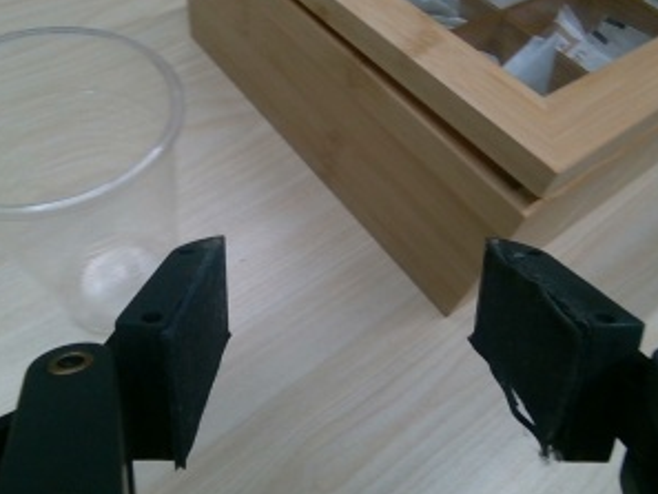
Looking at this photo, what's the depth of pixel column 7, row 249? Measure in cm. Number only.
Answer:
12.7
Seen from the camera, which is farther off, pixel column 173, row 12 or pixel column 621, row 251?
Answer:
pixel column 173, row 12
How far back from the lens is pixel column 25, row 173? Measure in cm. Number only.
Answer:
14.7
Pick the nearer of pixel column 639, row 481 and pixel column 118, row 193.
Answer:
pixel column 639, row 481
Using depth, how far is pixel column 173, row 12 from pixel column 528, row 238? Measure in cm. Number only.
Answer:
26.2
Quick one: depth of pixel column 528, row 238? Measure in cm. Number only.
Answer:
18.4
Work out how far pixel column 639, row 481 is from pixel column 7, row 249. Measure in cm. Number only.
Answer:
14.7
